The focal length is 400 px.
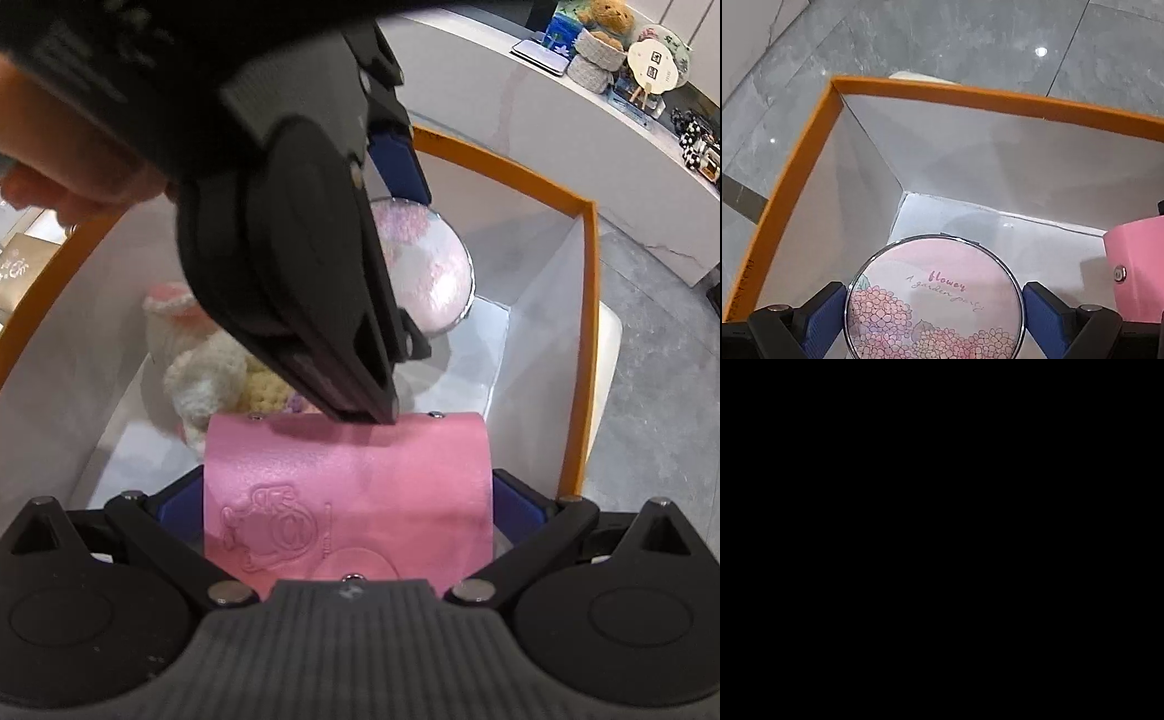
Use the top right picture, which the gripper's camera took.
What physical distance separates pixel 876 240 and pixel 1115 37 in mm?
833

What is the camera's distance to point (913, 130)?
184mm

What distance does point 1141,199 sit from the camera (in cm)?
17.0

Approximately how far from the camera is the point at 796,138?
887 mm

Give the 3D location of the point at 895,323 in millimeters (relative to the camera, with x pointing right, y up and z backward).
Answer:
(-15, -43, -114)

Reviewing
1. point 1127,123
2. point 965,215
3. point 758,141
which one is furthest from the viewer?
point 758,141

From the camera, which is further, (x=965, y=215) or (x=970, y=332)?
(x=965, y=215)

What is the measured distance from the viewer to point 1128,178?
16.1cm

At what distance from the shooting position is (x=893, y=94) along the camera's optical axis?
0.538 ft

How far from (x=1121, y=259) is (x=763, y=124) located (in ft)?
3.234

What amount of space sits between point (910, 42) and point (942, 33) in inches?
3.32

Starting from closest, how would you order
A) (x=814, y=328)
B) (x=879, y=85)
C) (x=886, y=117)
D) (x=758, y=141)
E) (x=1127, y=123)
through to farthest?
(x=814, y=328), (x=1127, y=123), (x=879, y=85), (x=886, y=117), (x=758, y=141)

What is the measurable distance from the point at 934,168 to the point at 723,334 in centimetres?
14.7

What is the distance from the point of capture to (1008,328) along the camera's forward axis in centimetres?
11.5

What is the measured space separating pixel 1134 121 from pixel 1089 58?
30.25 inches

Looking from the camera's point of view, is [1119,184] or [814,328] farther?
[1119,184]

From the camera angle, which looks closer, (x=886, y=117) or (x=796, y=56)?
(x=886, y=117)

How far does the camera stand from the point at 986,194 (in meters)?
0.219

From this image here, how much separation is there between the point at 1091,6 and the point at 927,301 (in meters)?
0.987

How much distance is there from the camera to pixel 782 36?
1.127 meters

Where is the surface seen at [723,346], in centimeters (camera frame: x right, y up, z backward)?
(-5.3, -4.0, -7.9)

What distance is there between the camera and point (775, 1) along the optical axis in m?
1.065

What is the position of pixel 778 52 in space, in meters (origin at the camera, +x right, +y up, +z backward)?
(-0.496, 0.391, -1.087)
